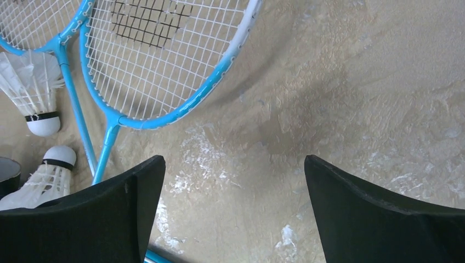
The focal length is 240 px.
In camera coordinates, the white shuttlecock near [31, 80] has a depth of 21.5 centimetres.
With respect to the gripper tips, the lateral displacement of the white shuttlecock near [31, 80] is 18.7 centimetres to the left.
